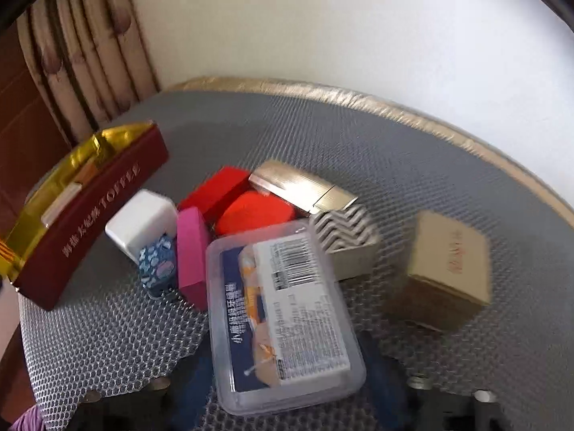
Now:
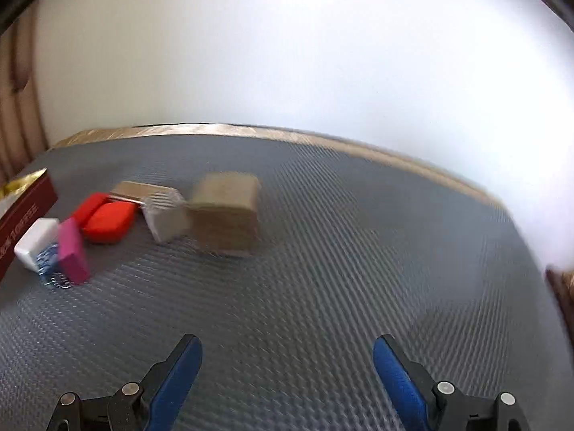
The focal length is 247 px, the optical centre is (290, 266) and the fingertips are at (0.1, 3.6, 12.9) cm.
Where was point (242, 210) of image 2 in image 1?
[476, 300]
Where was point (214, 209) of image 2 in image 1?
[439, 286]
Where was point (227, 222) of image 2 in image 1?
[446, 302]
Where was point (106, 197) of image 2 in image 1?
[246, 179]
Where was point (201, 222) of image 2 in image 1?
[410, 289]
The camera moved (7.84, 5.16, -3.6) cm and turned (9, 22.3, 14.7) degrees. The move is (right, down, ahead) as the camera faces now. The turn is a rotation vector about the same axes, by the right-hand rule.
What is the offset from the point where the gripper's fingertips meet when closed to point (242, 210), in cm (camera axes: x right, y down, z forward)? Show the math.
Match in image 1: (476, 300)
Lens distortion: too large to triangulate
Estimated depth ≈ 15.5 cm
Right of the camera = (x - centre x) * depth / focal length = (242 - 290) * 15.5 / 247 = -3.0 cm
Down from the camera = (y - centre y) * depth / focal length = (210 - 266) * 15.5 / 247 = -3.5 cm
Offset = (right, down, depth) - fingertips = (-3.0, -3.5, 15.5) - (0.1, 3.6, 12.9) = (-3.1, -7.1, 2.6) cm
Would the fingertips close on that exact spot? no
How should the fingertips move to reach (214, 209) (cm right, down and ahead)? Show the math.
Match in image 1: (439, 286)
Lens distortion: too large to triangulate
Estimated depth ≈ 15.4 cm
Right of the camera ≈ -5.0 cm
Down from the camera ≈ -3.7 cm
Offset = (right, down, depth) - fingertips = (-5.0, -3.7, 15.4) - (0.1, 3.6, 12.9) = (-5.1, -7.3, 2.5) cm
Would the fingertips close on that exact spot? no
